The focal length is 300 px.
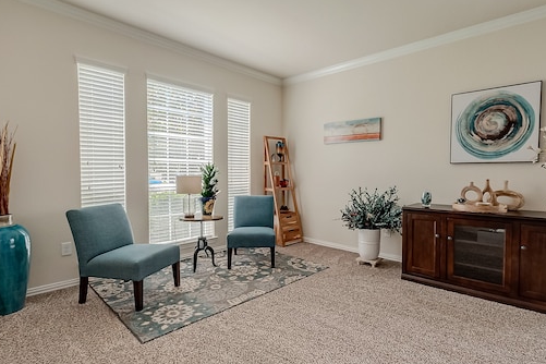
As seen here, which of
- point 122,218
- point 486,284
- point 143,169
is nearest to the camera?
point 486,284

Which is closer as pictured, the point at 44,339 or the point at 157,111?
the point at 44,339

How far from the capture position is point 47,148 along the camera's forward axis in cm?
314

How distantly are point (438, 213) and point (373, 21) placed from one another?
214cm

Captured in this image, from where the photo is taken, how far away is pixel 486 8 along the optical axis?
2.83m

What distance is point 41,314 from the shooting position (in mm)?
2653

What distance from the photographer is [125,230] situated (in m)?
3.19

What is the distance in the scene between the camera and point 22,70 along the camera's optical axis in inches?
119

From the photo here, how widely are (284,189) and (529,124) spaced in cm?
333

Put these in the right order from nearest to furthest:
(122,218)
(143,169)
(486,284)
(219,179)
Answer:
(486,284) → (122,218) → (143,169) → (219,179)

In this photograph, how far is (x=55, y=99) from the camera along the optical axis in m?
3.18

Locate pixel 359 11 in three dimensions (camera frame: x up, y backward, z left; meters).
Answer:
(1.72, -3.00, -0.88)

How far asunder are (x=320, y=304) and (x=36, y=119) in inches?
126

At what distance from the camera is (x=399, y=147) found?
3.89 metres

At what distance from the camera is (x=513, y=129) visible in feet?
9.69

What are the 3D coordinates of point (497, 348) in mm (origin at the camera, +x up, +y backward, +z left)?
(-1136, -1936, -1539)

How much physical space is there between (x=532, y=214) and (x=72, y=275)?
179 inches

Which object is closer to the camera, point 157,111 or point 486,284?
point 486,284

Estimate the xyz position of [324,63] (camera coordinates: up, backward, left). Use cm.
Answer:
(177, -449, -78)

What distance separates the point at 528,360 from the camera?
5.89 feet

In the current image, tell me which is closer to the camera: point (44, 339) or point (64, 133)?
point (44, 339)

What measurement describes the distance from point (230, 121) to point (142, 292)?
9.27 ft

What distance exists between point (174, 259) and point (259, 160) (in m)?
2.46
